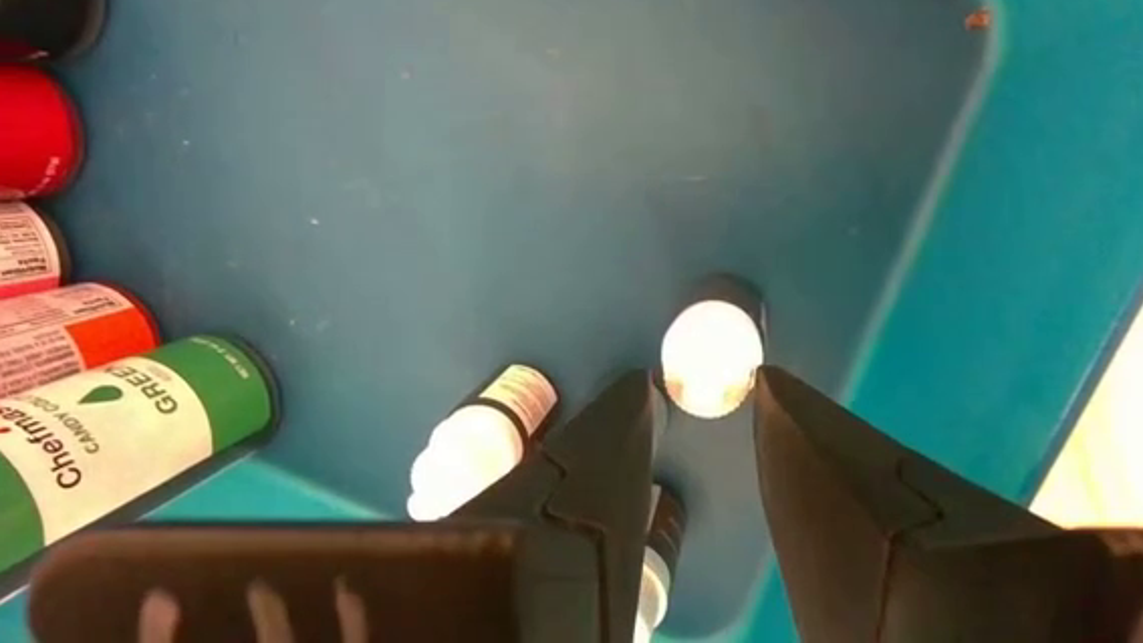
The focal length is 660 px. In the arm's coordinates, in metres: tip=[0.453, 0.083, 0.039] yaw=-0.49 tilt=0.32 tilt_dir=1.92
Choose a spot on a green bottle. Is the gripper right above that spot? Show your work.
Green bottle: pixel (121, 446)
Where the gripper would land: (707, 400)
Offset right in the image: about -0.117 m
Offset up in the image: about -0.015 m
Image right, in the arm's axes = (cos(yaw), sin(yaw)) = (cos(-0.49), sin(-0.49)) = (0.882, -0.471)
Image up, in the arm's axes = (-sin(yaw), cos(yaw)) = (0.471, 0.882)
Move = offset right * image right + offset up * image up = -0.117 * (0.882, -0.471) + (-0.015) * (0.471, 0.882) = (-0.110, 0.042) m
New position = tip + move = (0.453, 0.083) + (-0.110, 0.042) = (0.343, 0.125) m
Distance to move = sqrt((-0.110)^2 + 0.042^2) = 0.118 m
Lined up (within 0.02 m)? 0.118 >= 0.02, so no
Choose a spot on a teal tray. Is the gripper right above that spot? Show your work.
Teal tray: pixel (601, 99)
Where the gripper would land: (707, 400)
Offset right in the image: about -0.028 m
Offset up in the image: about 0.054 m
Image right, in the arm's axes = (cos(yaw), sin(yaw)) = (cos(-0.49), sin(-0.49)) = (0.882, -0.471)
Image up, in the arm's axes = (-sin(yaw), cos(yaw)) = (0.471, 0.882)
Move = offset right * image right + offset up * image up = -0.028 * (0.882, -0.471) + 0.054 * (0.471, 0.882) = (0.001, 0.061) m
New position = tip + move = (0.453, 0.083) + (0.001, 0.061) = (0.454, 0.144) m
Distance to move = sqrt(0.001^2 + 0.061^2) = 0.061 m
Lined up (within 0.02 m)? 0.061 >= 0.02, so no
